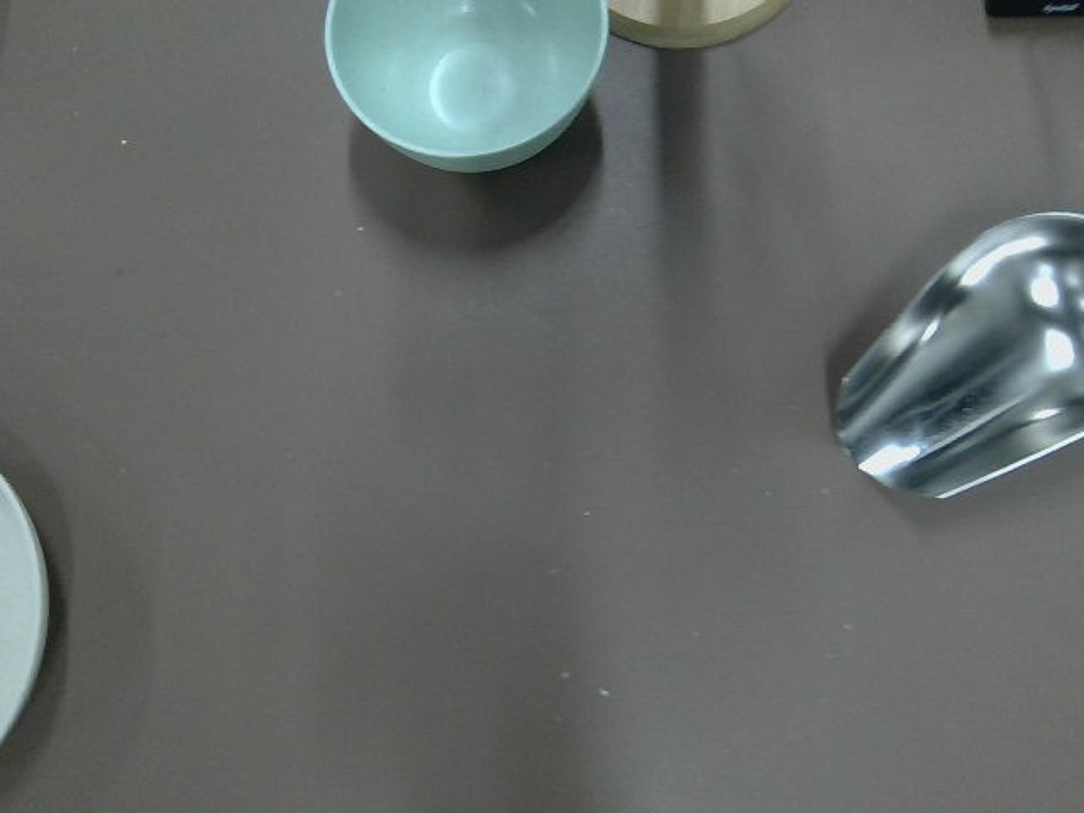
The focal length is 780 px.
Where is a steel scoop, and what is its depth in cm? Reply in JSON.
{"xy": [966, 390], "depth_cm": 35.5}
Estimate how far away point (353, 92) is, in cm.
37.1
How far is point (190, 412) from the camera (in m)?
0.401
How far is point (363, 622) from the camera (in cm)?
37.8
